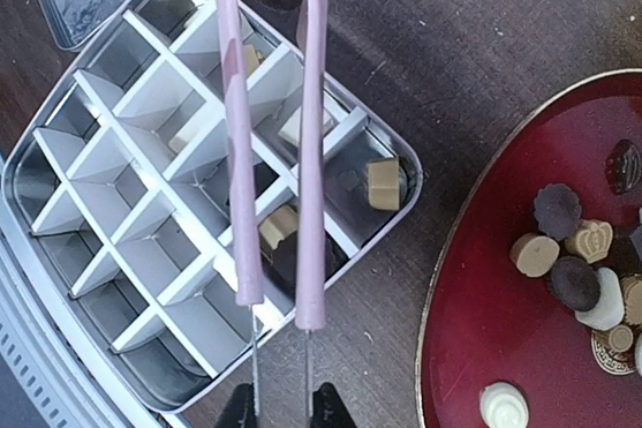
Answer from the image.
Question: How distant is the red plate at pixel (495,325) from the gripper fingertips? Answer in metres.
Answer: 0.154 m

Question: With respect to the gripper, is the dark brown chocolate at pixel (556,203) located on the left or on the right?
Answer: right

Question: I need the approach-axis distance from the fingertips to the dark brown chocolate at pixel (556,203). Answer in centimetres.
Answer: 8.8 cm

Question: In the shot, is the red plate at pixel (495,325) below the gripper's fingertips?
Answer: no

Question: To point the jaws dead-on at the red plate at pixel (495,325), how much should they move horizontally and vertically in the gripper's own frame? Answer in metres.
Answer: 0.119 m right, 0.058 m down

